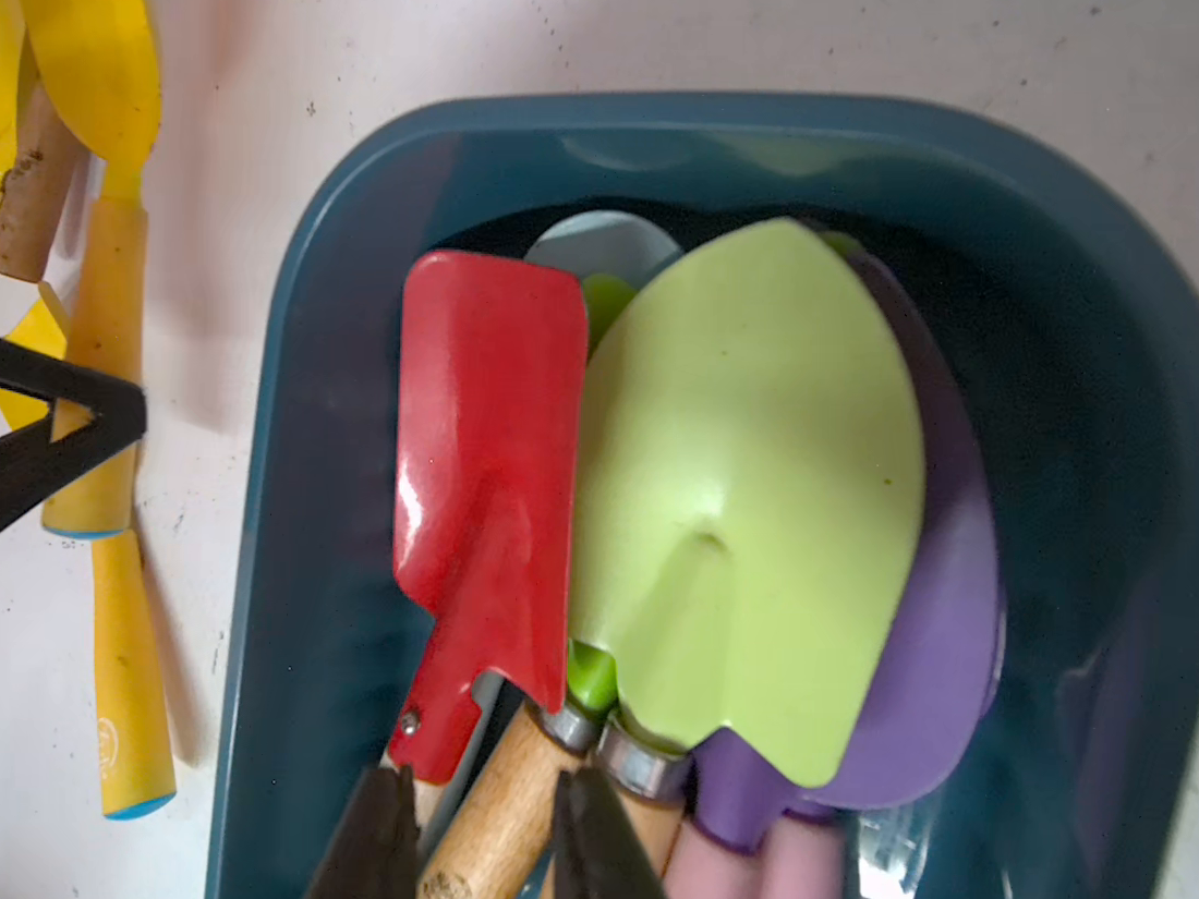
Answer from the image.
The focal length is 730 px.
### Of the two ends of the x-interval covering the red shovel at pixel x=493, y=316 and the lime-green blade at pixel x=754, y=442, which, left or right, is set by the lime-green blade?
right

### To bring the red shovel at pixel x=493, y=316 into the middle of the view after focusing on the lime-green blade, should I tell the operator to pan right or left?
left

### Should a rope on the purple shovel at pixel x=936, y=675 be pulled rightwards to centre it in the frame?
no

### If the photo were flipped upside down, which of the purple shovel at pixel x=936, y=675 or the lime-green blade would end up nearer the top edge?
the purple shovel

